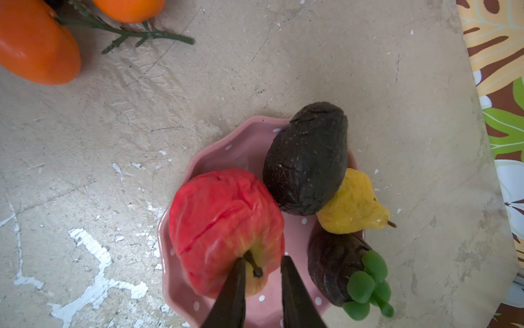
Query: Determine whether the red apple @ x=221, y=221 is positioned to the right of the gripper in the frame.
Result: No
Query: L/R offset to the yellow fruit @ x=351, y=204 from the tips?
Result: 7.2 centimeters to the right to line up with the yellow fruit @ x=351, y=204.
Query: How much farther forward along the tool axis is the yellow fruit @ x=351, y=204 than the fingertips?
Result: 5.2 centimeters from the fingertips.
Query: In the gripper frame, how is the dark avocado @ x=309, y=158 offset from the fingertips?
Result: The hand-frame displacement from the fingertips to the dark avocado @ x=309, y=158 is 3.1 centimeters to the right, 3.8 centimeters up and 4.2 centimeters forward.
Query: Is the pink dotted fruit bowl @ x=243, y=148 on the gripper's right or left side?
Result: Left for the pink dotted fruit bowl @ x=243, y=148.
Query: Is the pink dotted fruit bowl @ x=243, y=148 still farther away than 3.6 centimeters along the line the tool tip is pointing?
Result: Yes
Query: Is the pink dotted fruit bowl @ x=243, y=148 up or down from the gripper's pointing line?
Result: In the gripper frame, the vertical direction toward the pink dotted fruit bowl @ x=243, y=148 is up.
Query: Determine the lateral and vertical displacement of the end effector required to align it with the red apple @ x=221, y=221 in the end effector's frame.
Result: To center the red apple @ x=221, y=221 on the tool axis, the gripper moves 1.8 centimeters to the left and 2.4 centimeters up.
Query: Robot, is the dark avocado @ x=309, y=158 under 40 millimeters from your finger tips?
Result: No
